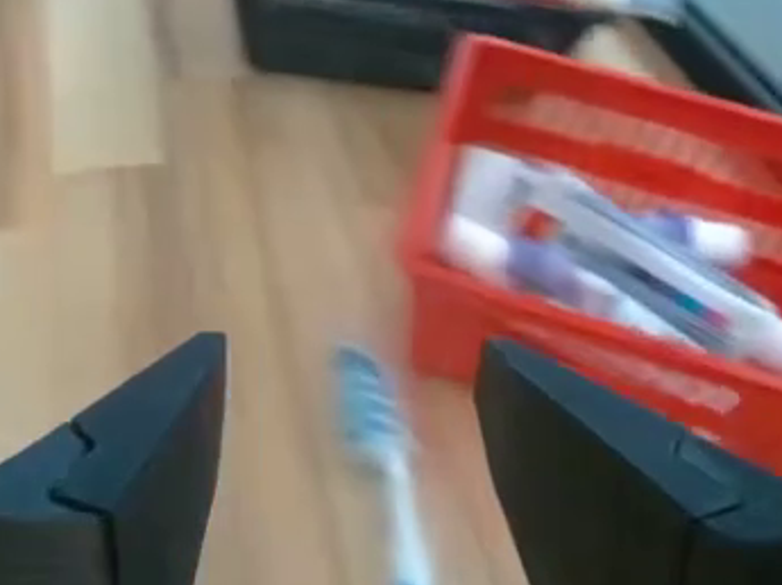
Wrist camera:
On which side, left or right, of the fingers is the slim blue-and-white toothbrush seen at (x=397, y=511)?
right
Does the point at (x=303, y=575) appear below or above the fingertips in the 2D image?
below
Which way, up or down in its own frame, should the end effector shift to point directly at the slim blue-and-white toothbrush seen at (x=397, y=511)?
down
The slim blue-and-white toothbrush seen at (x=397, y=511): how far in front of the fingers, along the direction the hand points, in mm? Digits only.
60
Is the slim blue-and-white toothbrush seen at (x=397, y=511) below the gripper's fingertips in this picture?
yes
